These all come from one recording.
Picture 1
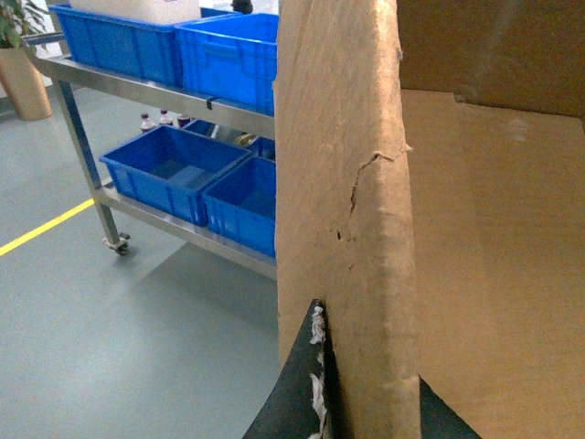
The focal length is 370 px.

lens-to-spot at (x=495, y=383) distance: 9.5 in.
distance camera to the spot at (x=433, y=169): 11.4 in.
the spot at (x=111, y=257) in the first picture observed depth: 65.9 in.
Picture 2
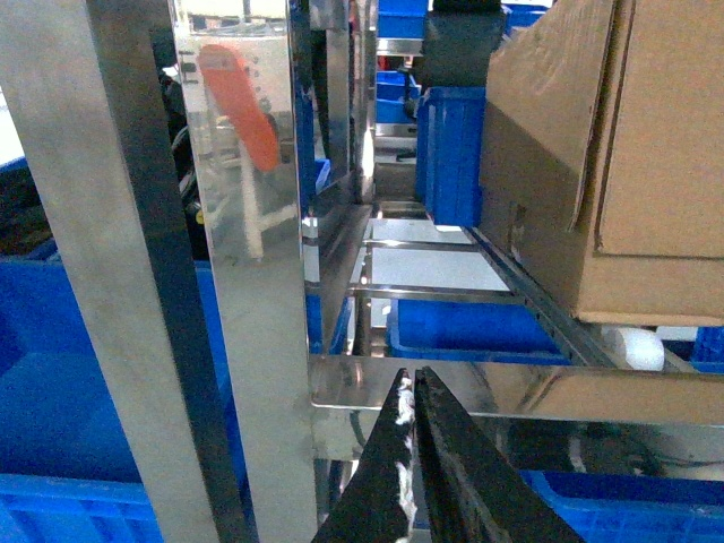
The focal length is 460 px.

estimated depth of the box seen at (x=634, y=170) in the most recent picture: 9.3 in.
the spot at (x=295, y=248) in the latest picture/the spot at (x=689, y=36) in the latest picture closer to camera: The spot at (x=295, y=248) in the latest picture.
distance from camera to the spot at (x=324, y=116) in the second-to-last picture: 3.8 in.
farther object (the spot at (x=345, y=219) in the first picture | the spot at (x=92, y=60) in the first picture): The spot at (x=92, y=60) in the first picture.
